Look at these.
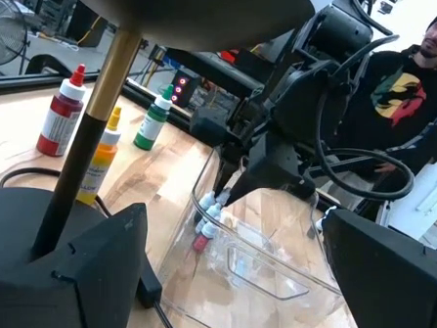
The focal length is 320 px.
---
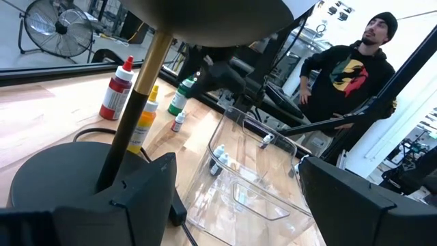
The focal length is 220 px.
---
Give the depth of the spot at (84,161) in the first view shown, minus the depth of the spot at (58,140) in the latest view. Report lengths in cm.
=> -11.4
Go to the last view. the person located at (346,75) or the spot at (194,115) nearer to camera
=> spot at (194,115)
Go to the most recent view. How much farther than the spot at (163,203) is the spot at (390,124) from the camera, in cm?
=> 234.2
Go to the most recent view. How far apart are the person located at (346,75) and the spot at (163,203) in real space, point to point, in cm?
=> 183.6
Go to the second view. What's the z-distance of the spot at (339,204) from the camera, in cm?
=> 7.8
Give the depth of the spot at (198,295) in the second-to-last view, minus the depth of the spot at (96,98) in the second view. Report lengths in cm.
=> -14.6
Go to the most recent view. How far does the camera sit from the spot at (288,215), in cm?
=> 28.3
